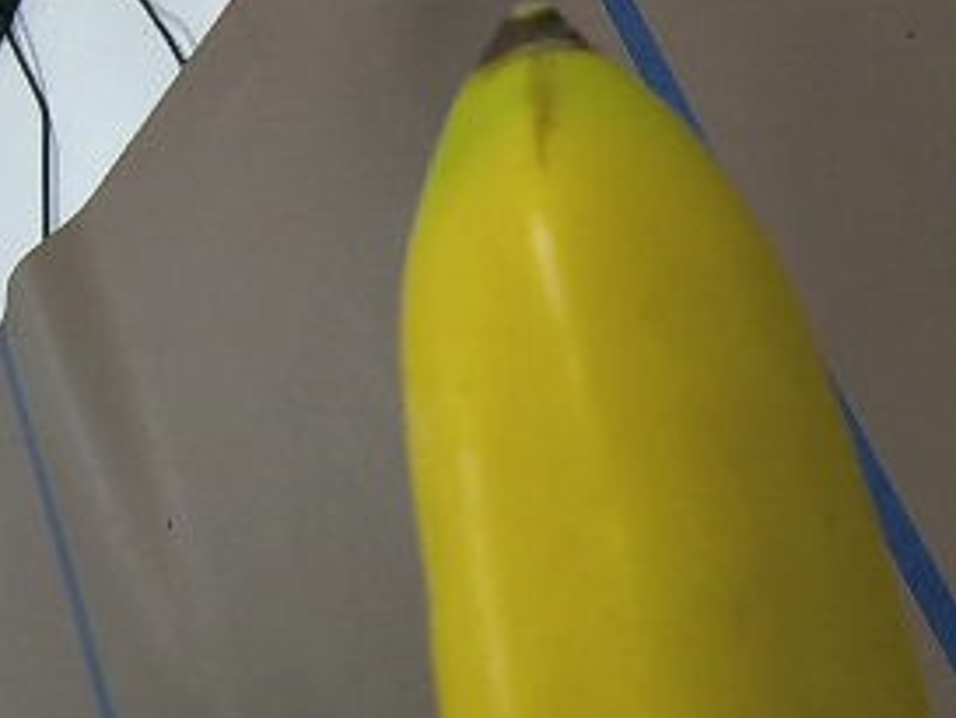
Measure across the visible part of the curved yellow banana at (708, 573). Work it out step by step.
True size: about 3.9 cm
Edge pixels: (433, 605), (882, 554)
Apparent size = sqrt((882 - 433)^2 + (605 - 554)^2) = 452 px
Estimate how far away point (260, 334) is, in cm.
61.7
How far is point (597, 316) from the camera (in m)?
0.14
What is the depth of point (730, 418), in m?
0.13
